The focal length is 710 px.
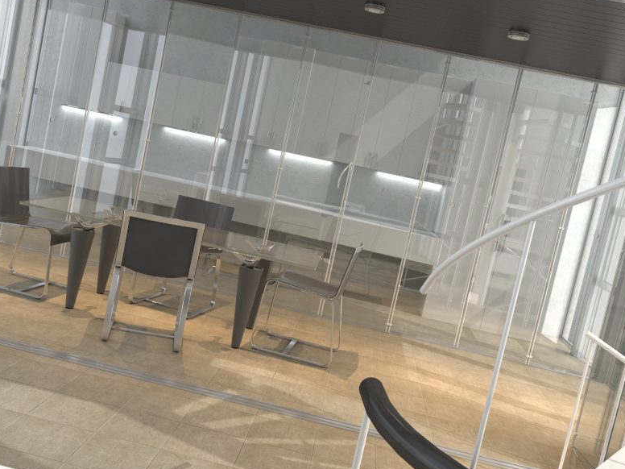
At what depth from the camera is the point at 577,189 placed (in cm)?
662

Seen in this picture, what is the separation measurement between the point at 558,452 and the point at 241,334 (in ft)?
7.51

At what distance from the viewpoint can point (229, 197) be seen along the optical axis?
691 centimetres

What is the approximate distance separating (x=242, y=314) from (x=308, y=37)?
286 centimetres

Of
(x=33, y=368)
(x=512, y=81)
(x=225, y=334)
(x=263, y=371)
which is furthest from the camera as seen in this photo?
(x=512, y=81)

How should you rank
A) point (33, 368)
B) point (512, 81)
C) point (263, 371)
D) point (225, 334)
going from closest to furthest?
1. point (33, 368)
2. point (263, 371)
3. point (225, 334)
4. point (512, 81)

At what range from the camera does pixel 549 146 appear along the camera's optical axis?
6.62 metres

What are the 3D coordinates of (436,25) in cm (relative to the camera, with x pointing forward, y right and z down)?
(556, 97, -162)

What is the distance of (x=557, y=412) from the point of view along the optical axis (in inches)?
217

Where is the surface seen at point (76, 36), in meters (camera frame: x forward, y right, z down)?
(6.88, -2.31, -1.93)

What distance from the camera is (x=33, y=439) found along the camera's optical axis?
3.23 m

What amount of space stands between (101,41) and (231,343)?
3440mm

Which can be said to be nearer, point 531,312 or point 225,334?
point 225,334

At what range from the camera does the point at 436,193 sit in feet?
22.1

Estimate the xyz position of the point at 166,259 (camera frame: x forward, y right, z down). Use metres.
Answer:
(4.79, -0.99, 0.17)

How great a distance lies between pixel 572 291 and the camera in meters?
6.73

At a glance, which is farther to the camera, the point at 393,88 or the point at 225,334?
the point at 393,88

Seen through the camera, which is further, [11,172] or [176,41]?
[176,41]

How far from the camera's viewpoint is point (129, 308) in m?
5.77

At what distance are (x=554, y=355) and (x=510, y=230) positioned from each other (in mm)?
4942

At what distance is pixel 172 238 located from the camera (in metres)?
4.75

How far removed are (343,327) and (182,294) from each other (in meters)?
1.86

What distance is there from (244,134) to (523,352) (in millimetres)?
3349
